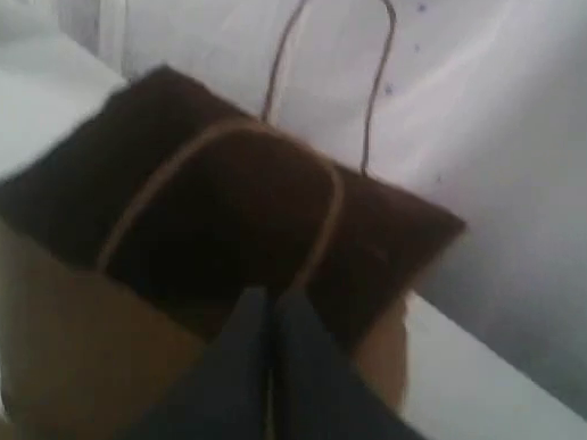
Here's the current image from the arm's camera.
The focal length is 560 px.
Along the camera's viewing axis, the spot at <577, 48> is 48 centimetres out.
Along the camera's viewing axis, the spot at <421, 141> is 64 centimetres out.
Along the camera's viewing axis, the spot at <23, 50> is 70 centimetres out.
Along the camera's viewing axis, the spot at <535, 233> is 60 centimetres out.
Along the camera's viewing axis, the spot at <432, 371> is 54 centimetres out.
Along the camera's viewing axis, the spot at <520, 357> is 69 centimetres out.
